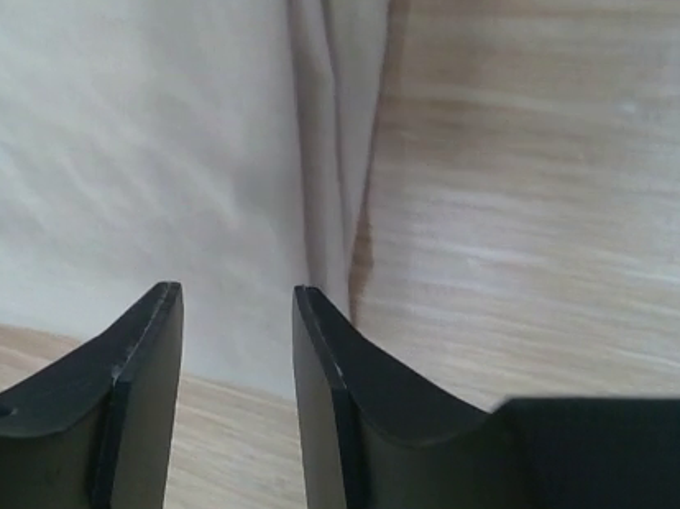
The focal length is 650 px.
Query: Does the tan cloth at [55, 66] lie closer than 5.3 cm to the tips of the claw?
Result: Nope.
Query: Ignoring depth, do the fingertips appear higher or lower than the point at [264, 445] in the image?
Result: Higher.
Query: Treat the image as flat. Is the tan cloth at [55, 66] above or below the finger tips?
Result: Above.
